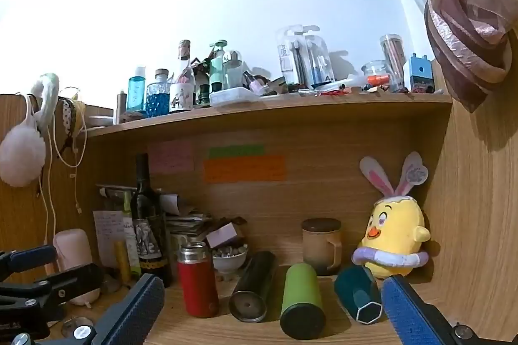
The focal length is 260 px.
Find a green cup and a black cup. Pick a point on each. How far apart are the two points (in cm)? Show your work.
Green cup: at (302, 299), depth ≈ 35.2 cm
Black cup: at (254, 288), depth ≈ 41.2 cm
Gap across the image ≈ 7.3 cm
Depth gap = 41.2 − 35.2 = 6.0 cm
Straight-line distance = √(gap across the image² + depth gap²) = √(7.3² + 6.0²) = 9.4 cm
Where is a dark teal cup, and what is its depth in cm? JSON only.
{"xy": [358, 294], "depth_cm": 37.3}
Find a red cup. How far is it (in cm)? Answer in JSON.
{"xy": [198, 284], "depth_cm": 40.2}
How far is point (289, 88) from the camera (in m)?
0.391
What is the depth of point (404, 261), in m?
0.427
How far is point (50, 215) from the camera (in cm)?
39.7
